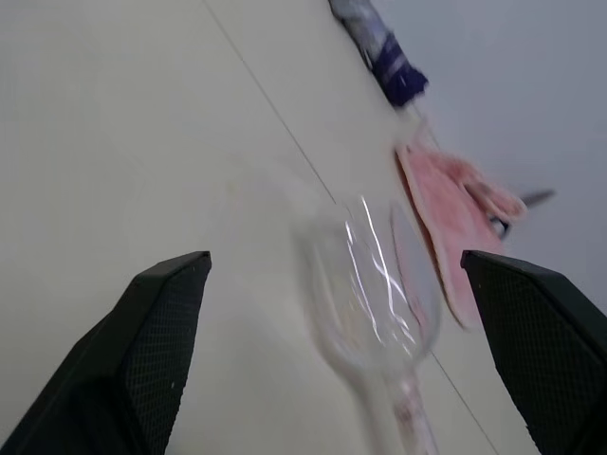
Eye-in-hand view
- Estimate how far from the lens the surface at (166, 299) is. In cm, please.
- 7.3 centimeters
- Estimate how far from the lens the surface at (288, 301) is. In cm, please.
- 21.7 centimeters
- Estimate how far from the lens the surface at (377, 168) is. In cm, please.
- 41.3 centimeters
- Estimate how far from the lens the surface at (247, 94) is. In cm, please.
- 28.5 centimeters
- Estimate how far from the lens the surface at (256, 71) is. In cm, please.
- 30.9 centimeters
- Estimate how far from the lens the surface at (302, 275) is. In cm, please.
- 23.5 centimeters
